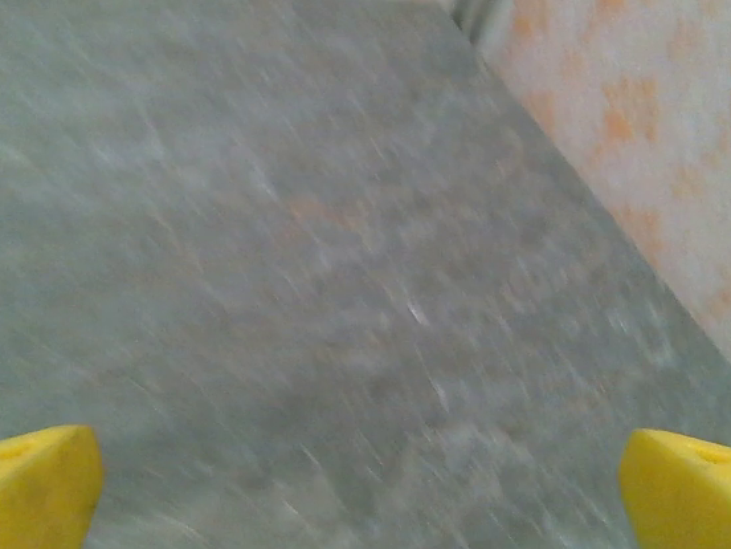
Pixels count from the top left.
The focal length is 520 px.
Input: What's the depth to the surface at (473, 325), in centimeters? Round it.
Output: It's 25 centimeters away.
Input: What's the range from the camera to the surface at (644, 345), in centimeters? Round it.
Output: 27 centimeters.
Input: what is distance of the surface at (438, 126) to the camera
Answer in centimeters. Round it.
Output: 35 centimeters.
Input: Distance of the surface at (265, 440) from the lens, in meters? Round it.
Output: I'd say 0.19 meters.
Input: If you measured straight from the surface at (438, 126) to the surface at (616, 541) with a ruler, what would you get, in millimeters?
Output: Just about 258 millimeters.
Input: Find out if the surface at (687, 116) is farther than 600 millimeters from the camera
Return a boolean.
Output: False
